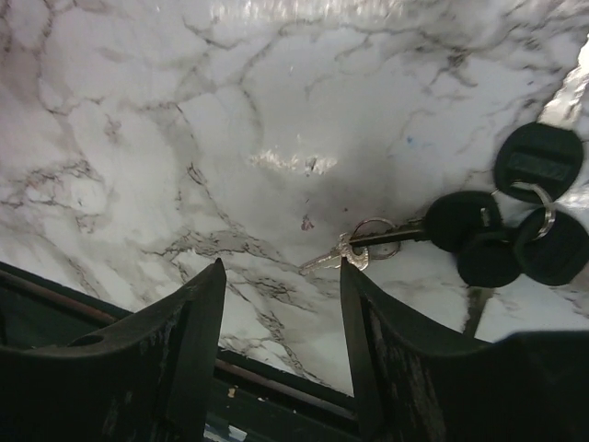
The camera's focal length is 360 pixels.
The camera sees the small thin key at (479, 295) at a depth of 16.1cm.
Lining my fingers up with the small thin key at (479, 295) takes a sideways move of 8.8cm to the right.
